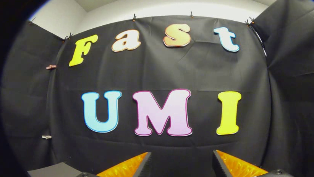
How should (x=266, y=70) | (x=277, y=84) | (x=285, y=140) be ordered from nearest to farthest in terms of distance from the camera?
(x=285, y=140), (x=277, y=84), (x=266, y=70)

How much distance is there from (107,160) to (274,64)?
1.396 metres

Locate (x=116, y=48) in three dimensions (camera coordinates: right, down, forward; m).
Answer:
(-0.307, -0.335, 0.852)

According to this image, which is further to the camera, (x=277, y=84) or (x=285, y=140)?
(x=277, y=84)

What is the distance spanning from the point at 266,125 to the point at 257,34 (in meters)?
0.850

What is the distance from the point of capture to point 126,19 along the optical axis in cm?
92.3

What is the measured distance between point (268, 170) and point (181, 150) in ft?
2.219

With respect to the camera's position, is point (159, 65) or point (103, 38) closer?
point (159, 65)

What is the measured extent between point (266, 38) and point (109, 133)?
139.8 cm

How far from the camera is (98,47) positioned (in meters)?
0.888

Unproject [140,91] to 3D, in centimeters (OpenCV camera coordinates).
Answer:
(-9.9, 1.8, 75.3)

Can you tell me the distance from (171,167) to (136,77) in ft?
2.213

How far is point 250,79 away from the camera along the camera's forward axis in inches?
25.48

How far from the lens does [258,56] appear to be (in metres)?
0.677

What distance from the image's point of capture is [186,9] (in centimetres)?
87.2

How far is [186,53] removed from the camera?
76.3 centimetres

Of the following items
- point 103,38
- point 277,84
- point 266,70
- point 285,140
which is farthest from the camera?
point 103,38

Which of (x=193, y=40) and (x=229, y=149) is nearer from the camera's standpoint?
(x=229, y=149)

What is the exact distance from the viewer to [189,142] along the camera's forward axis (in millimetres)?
632

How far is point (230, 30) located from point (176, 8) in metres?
0.511

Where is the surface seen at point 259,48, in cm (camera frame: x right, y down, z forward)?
(76.8, -39.9, 69.2)

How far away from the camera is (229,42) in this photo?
738 millimetres

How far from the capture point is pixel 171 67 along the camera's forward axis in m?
0.753
